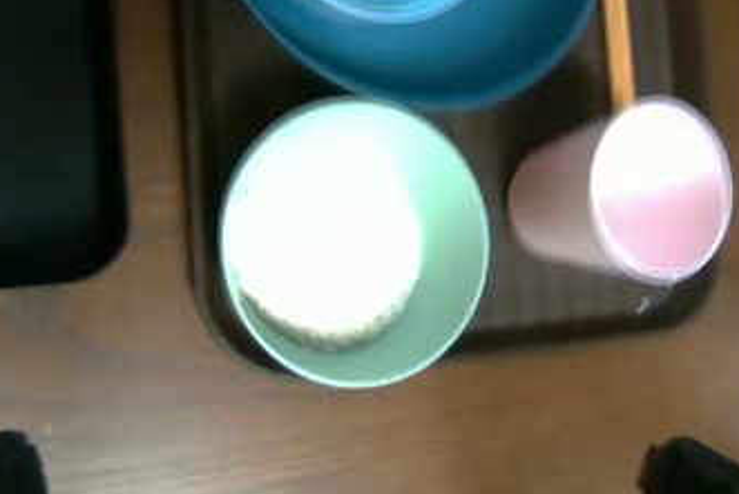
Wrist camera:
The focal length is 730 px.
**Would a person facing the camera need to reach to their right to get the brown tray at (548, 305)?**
No.

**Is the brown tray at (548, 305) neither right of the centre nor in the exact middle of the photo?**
No.

